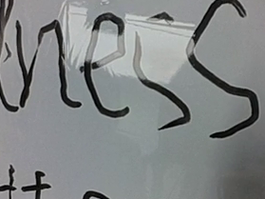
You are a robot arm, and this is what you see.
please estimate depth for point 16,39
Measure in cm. 14.5cm
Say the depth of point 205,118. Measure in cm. 13.2cm
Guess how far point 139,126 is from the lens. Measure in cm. 14.0cm
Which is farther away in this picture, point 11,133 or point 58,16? point 11,133
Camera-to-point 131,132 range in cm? 14.1cm
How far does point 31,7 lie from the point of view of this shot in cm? 13.9cm
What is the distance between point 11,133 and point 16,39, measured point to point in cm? 4.7cm
